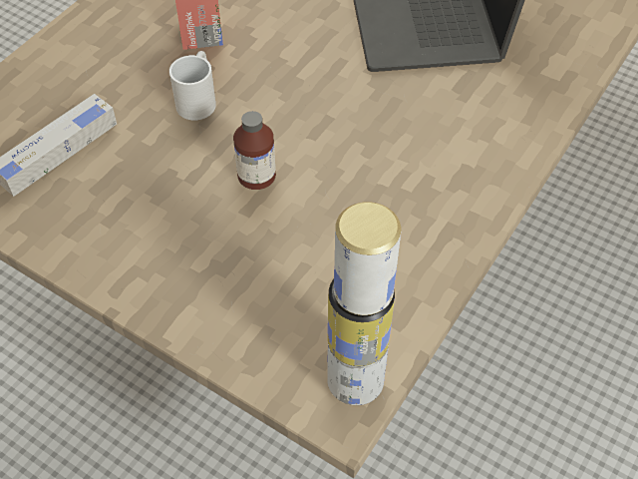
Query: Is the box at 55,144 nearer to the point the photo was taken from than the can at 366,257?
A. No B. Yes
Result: A. No
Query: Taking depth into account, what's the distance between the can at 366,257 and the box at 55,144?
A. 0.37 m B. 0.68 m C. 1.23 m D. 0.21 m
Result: B. 0.68 m
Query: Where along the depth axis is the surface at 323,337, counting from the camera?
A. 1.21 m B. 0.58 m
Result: A. 1.21 m
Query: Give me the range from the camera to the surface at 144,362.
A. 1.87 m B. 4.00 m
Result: A. 1.87 m
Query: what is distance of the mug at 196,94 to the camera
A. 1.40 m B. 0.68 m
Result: A. 1.40 m
